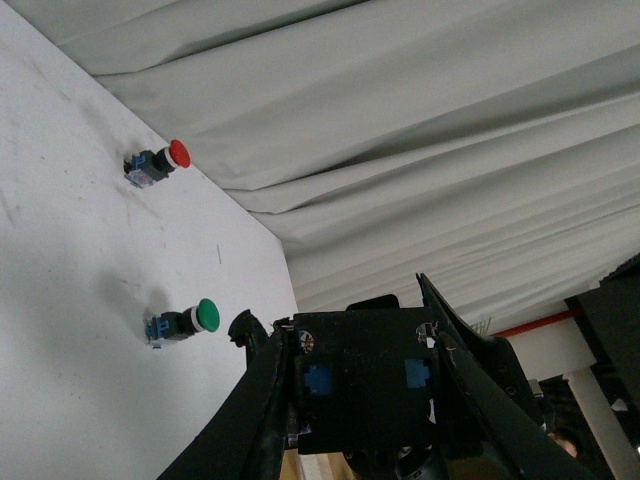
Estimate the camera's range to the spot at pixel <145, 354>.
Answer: 16.7 inches
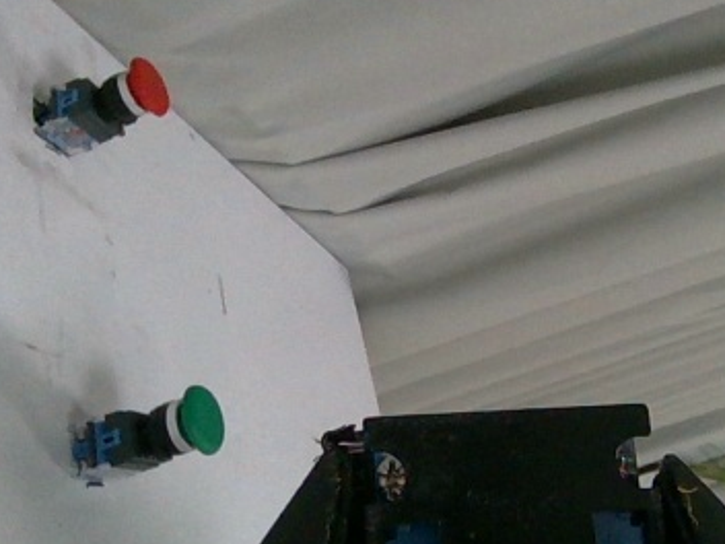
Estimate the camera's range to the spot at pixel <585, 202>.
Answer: 38.1 inches
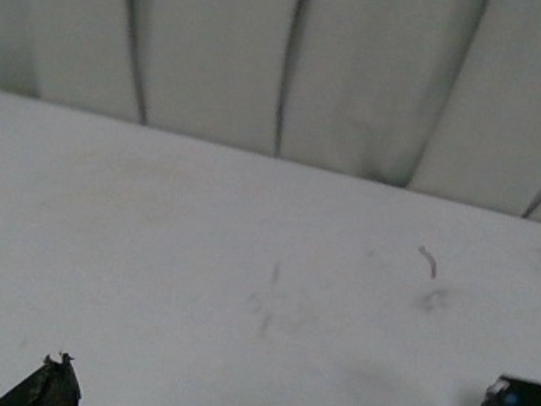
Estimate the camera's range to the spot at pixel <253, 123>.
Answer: 23.0 inches
